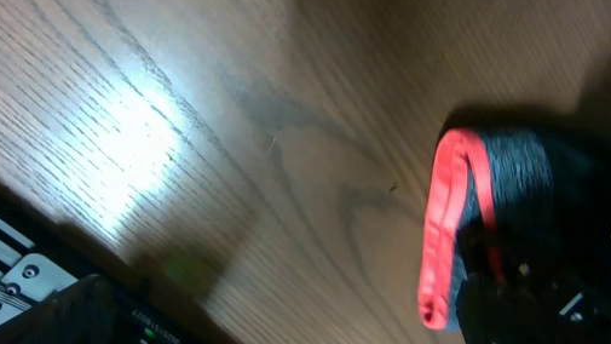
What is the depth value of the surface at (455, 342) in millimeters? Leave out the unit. 366
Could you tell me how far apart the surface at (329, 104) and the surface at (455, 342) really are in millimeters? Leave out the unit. 252
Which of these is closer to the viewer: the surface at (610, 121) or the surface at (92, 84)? surface at (92, 84)
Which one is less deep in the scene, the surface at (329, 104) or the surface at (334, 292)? surface at (329, 104)
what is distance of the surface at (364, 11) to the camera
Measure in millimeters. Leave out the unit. 247
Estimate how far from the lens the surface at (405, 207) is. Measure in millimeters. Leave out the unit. 305
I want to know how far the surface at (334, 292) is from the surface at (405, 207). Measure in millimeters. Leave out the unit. 91
